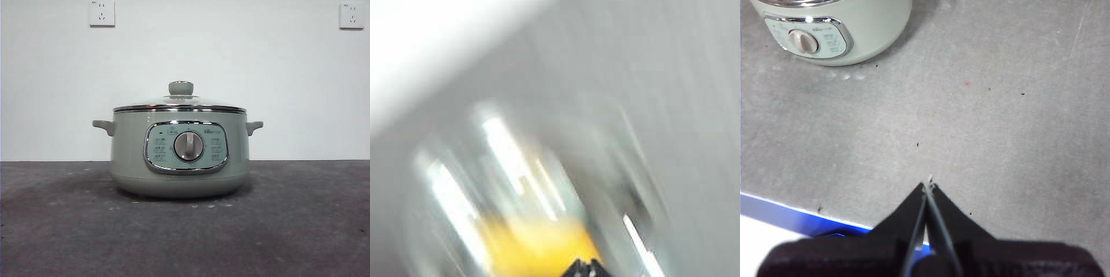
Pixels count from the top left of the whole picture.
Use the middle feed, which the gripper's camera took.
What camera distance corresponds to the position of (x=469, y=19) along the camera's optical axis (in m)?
0.92

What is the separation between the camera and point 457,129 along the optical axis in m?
0.81

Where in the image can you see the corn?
(534, 246)

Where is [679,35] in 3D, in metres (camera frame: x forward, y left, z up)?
(0.896, -0.224, 0.185)

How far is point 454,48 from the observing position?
2.997 feet

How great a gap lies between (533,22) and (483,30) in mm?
102

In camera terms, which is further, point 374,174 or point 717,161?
point 374,174

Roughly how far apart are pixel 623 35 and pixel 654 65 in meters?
0.10

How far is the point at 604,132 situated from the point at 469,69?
295 millimetres

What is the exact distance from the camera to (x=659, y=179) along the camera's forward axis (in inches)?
26.63

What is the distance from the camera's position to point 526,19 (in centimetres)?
99.6

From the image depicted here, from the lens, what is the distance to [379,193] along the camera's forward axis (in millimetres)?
732

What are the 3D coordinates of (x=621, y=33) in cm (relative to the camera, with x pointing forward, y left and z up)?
(92.4, -12.3, 19.3)

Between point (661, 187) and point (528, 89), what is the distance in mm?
306

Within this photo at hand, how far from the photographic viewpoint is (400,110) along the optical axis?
2.807 feet

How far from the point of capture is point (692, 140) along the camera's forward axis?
720 millimetres

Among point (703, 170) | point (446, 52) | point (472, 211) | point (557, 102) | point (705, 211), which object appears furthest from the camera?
point (446, 52)

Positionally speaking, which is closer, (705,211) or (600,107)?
(705,211)
